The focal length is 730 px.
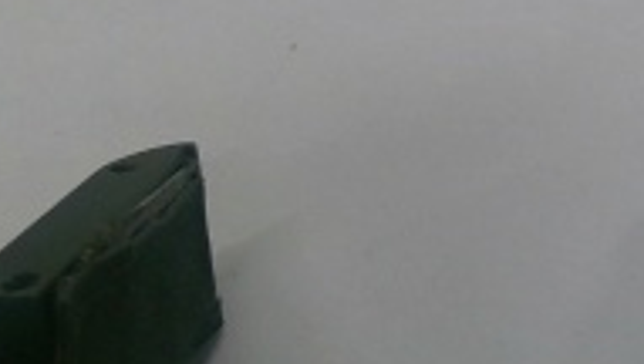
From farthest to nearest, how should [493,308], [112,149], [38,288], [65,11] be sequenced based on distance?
1. [65,11]
2. [112,149]
3. [493,308]
4. [38,288]

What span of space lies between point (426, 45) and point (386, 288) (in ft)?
0.162

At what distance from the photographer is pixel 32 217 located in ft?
0.388

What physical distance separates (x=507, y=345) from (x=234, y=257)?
0.136 ft

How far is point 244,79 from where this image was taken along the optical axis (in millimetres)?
132

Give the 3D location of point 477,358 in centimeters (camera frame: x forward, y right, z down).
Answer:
(9.6, 2.1, 2.4)

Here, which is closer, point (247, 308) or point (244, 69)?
point (247, 308)

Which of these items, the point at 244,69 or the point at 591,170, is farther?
the point at 244,69

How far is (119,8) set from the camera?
146 millimetres

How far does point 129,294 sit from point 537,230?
0.201 feet

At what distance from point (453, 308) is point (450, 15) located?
0.198ft

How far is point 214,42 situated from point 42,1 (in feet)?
0.117

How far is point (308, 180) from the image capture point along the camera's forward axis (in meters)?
0.117

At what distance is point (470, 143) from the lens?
0.118 meters

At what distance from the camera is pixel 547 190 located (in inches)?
4.35

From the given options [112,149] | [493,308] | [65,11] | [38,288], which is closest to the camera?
[38,288]

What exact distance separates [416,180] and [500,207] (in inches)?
0.55

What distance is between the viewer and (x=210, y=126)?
12.6 centimetres

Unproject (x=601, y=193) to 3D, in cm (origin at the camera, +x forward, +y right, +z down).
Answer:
(10.9, 4.4, 0.2)

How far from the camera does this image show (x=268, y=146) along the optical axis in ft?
0.401

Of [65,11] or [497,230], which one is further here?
[65,11]

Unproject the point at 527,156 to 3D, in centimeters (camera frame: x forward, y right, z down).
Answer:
(11.5, 3.3, -0.4)

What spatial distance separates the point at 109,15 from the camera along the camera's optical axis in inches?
5.71
